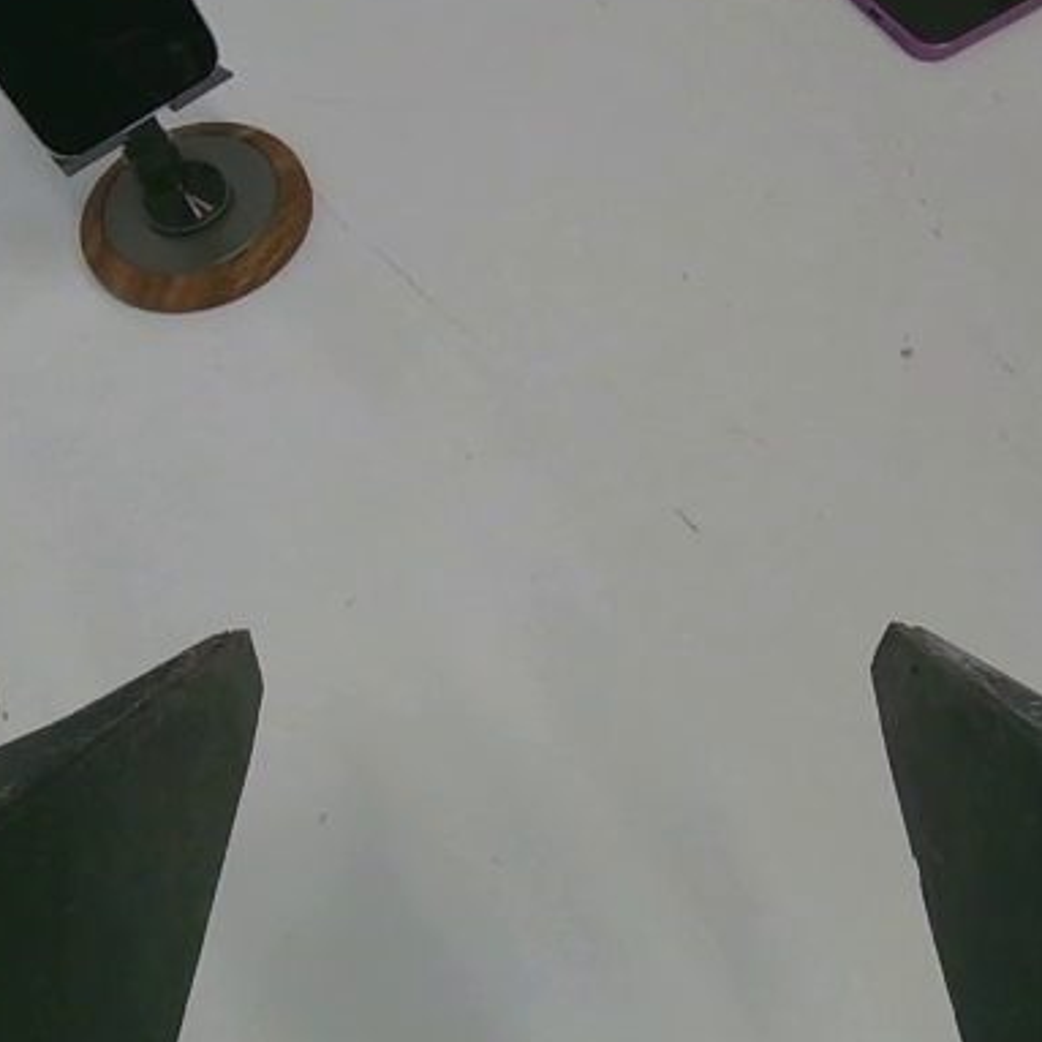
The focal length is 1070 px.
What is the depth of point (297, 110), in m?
0.448
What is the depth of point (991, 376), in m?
0.376
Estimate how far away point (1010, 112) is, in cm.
42.6
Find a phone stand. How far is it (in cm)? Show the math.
Pixel: (202, 210)
Edge pixels: (84, 210), (309, 225)
Size in the image = sqrt((309 - 84)^2 + (225 - 210)^2) = 225 px
True size ≈ 9.1 cm
Depth = focal length * true size / size in the image = 1070 * 9.1 / 225 = 43.3 cm
